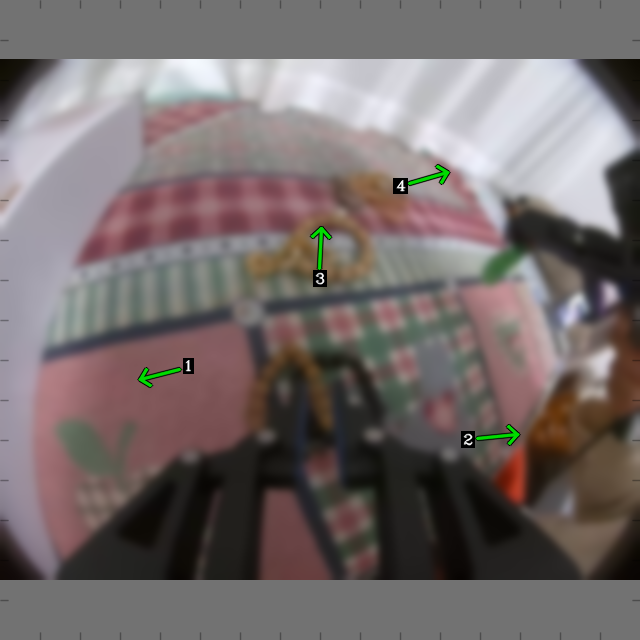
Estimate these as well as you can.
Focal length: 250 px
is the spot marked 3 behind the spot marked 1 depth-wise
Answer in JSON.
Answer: {"answer": true}
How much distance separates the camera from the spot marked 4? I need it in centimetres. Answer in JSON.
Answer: {"answer_cm": 48.8}
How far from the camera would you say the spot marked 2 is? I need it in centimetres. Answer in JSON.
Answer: {"answer_cm": 23.7}
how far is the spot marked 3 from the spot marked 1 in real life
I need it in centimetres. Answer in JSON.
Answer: {"answer_cm": 20.9}
